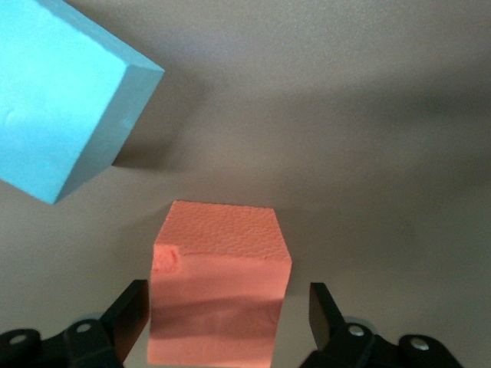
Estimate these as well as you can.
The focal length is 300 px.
The end effector points straight at the salmon-orange block at (219, 253) after shifting 0.1 inches to the left and 1.5 inches up.
